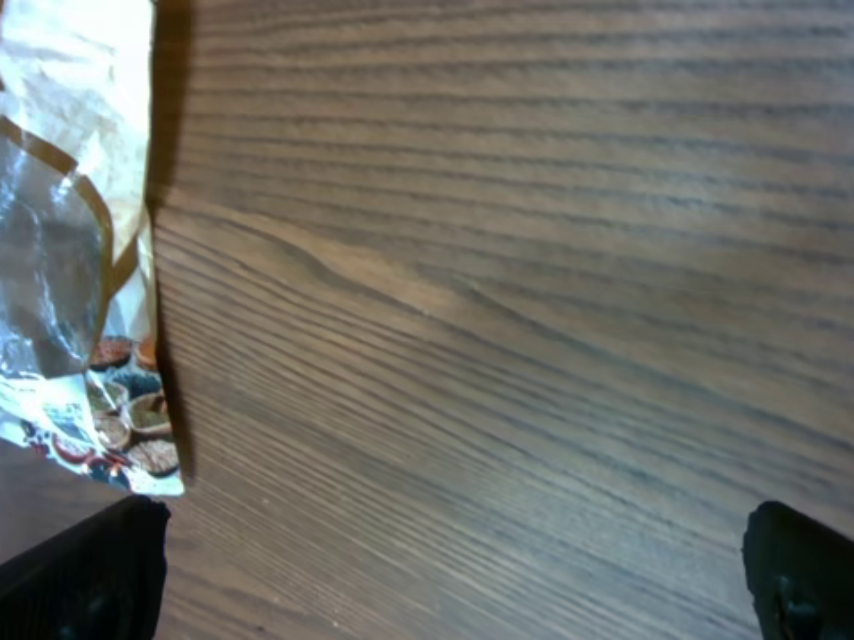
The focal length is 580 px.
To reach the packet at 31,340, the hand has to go left.
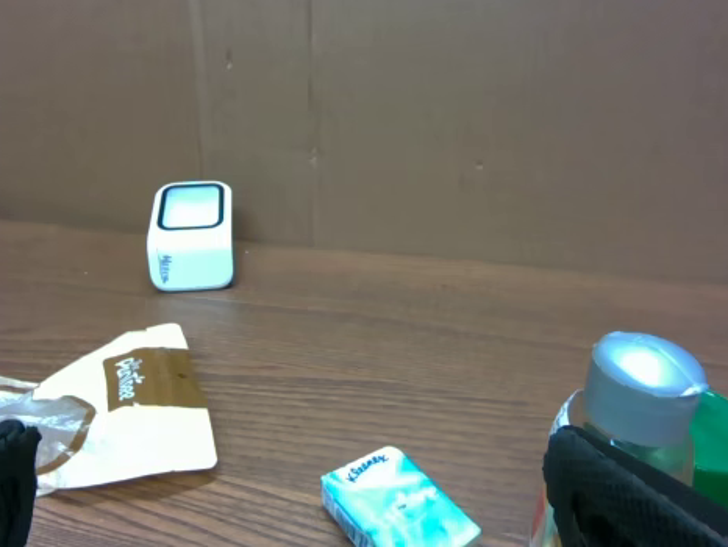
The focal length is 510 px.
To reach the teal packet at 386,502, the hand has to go right.
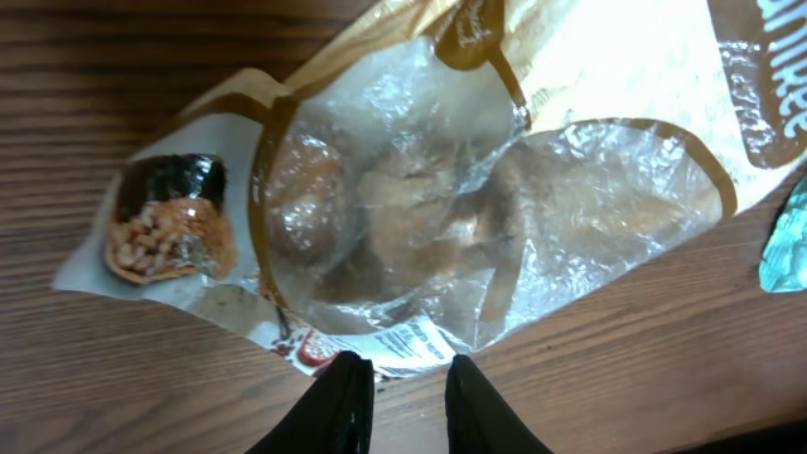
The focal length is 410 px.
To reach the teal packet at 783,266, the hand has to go right.
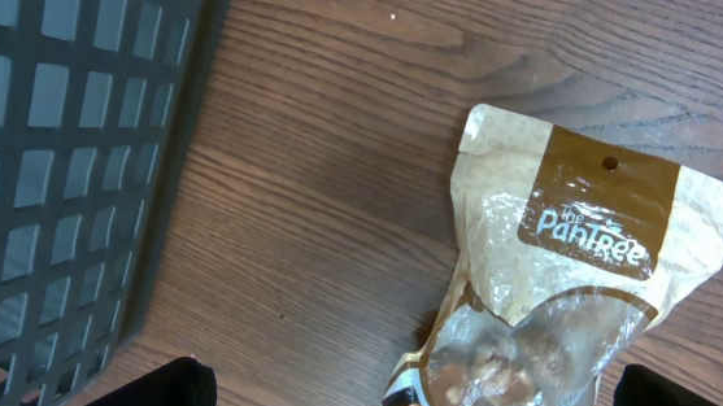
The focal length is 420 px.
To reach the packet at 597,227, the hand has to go right.
